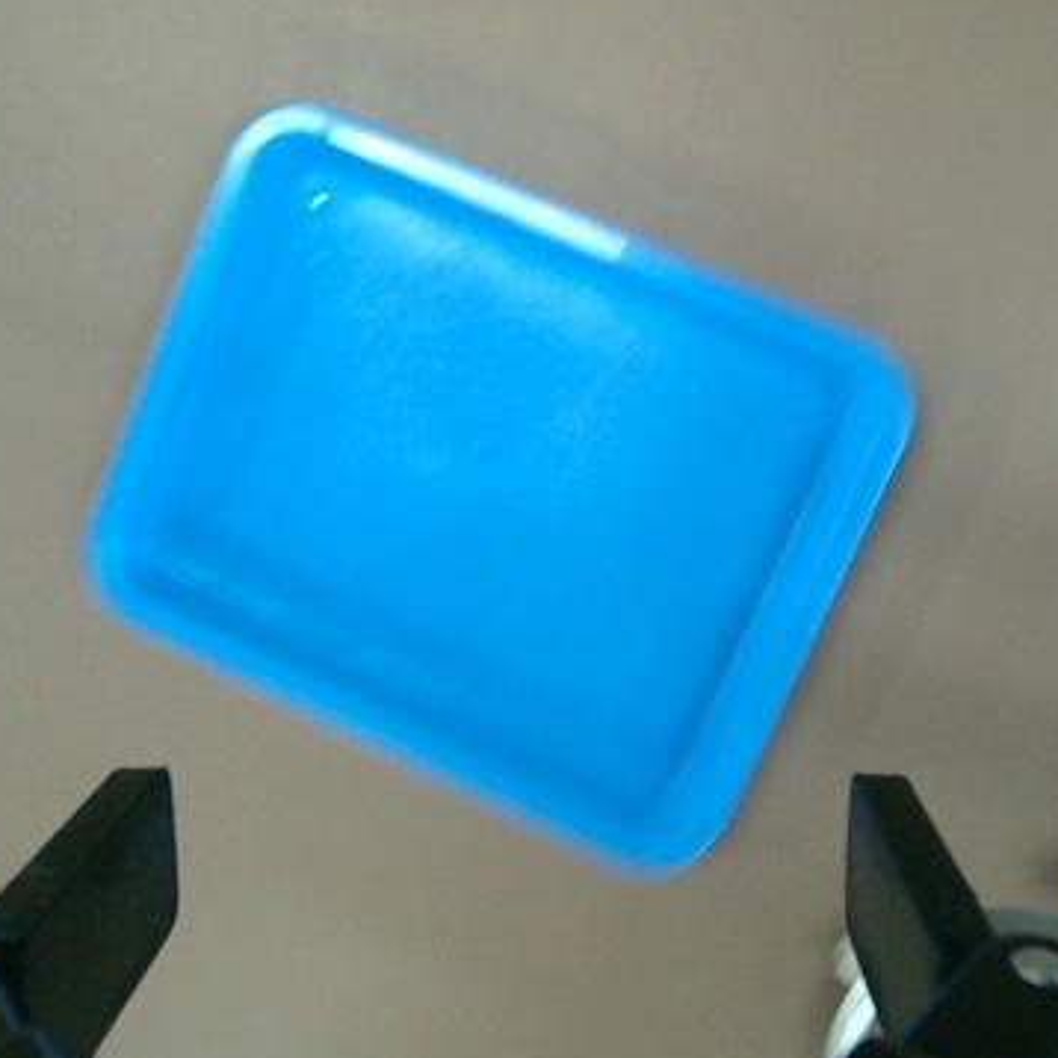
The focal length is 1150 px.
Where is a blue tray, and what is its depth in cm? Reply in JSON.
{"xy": [492, 483], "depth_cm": 54.9}
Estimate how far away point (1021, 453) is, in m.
0.514
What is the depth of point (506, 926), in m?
0.566
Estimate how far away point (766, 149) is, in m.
0.518
